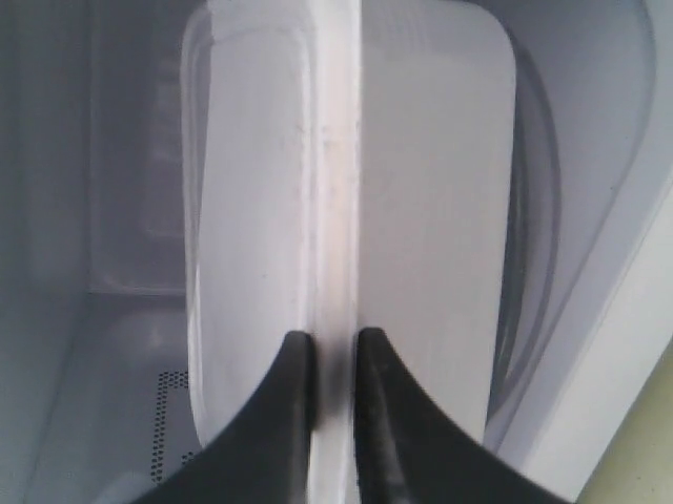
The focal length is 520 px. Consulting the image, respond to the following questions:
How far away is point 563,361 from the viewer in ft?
0.530

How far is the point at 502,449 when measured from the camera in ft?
0.617

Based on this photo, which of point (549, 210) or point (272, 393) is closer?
point (272, 393)

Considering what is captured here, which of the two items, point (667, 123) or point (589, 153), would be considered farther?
point (589, 153)

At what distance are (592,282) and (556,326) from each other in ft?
0.068

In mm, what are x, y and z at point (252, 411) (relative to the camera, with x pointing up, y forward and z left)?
(-29, 83, 13)

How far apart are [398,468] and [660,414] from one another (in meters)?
0.158

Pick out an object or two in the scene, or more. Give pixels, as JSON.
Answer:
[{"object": "glass turntable", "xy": [539, 263]}, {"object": "container", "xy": [431, 188]}]

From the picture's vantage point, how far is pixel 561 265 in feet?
0.545

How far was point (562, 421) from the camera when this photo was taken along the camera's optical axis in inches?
6.63

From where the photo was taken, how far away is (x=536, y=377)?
17.3 cm

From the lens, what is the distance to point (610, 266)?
0.146 m

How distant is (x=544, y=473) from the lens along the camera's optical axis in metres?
0.180

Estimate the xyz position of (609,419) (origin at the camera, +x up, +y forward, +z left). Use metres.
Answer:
(-0.062, 0.171, -0.090)

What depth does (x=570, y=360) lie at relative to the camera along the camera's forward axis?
15.9 cm

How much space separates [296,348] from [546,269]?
0.343ft
